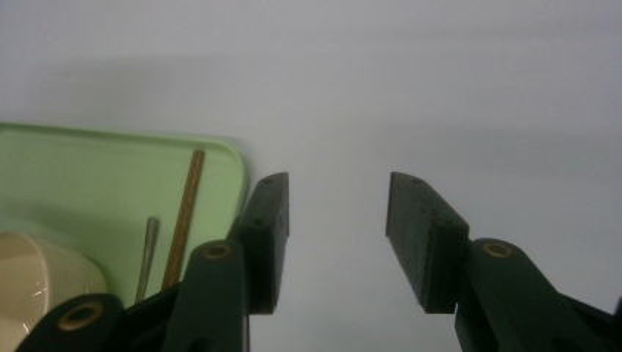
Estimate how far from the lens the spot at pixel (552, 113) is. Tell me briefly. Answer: Measured from the camera, the spot at pixel (552, 113) is 0.187 metres away.
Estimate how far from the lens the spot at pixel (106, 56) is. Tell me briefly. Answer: Measured from the camera, the spot at pixel (106, 56) is 0.362 metres away.
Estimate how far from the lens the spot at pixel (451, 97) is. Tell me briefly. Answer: Measured from the camera, the spot at pixel (451, 97) is 0.210 metres away.
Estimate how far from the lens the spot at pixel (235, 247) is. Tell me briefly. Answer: Measured from the camera, the spot at pixel (235, 247) is 0.072 metres away.
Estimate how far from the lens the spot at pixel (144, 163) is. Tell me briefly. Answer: Measured from the camera, the spot at pixel (144, 163) is 0.287 metres away.
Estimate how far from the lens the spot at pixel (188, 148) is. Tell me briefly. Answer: Measured from the camera, the spot at pixel (188, 148) is 0.272 metres away.
